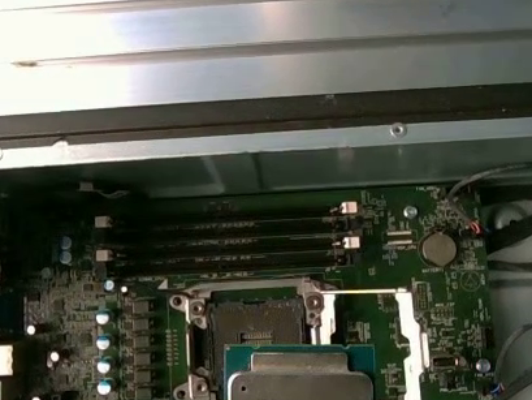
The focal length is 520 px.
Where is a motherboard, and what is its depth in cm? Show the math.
Location: (148, 287)
Opposite edges: (23, 336), (492, 334)
Size in the image = √((492 - 23)² + (336 - 334)²) = 469 px
True size ≈ 28.6 cm
Depth = focal length · true size / size in the image = 520 · 28.6 / 469 = 31.7 cm
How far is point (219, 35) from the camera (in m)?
0.34
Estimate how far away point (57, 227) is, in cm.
32.3
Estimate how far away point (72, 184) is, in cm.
27.8
